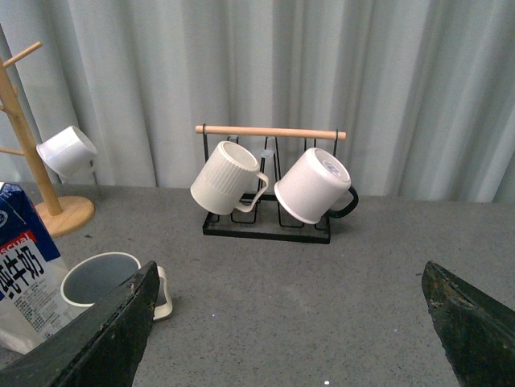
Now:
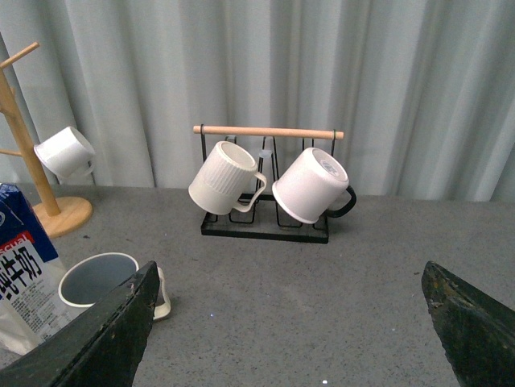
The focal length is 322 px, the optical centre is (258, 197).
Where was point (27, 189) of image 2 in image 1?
[30, 189]
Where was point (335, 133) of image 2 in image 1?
[338, 133]
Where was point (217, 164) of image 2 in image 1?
[219, 164]
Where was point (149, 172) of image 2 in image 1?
[151, 171]
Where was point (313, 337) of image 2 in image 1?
[315, 337]
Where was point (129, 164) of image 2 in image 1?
[131, 164]
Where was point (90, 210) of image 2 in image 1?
[92, 209]
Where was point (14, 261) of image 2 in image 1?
[16, 260]
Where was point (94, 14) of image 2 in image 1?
[97, 13]
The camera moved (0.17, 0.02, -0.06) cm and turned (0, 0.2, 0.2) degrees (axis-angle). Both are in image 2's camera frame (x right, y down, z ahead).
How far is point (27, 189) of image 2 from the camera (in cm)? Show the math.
In image 1: (30, 189)
Lens distortion: small
With the camera's turn undone = (30, 189) rotated by (0, -0.2, -0.2) degrees = (28, 190)
Disparity in x = 28 - 27 = 1 px, too small to triangulate
Depth ~ 70.9 cm
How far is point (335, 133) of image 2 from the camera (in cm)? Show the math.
In image 1: (338, 133)
Lens distortion: small
With the camera's turn undone = (338, 133) rotated by (0, -0.2, -0.2) degrees = (337, 133)
Disparity in x = 337 - 335 = 2 px, too small to triangulate
Depth ~ 51.0 cm
